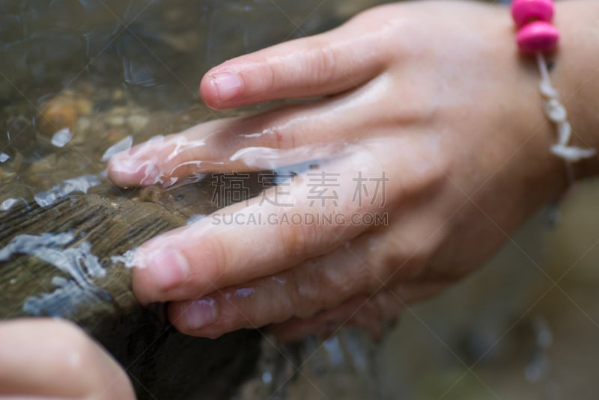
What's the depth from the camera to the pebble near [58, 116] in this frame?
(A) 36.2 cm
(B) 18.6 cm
B
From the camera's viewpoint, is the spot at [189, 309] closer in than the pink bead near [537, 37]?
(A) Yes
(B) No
A
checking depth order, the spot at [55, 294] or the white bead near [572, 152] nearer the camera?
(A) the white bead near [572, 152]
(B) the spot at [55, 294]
B
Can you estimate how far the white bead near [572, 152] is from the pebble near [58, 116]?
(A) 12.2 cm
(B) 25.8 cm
A
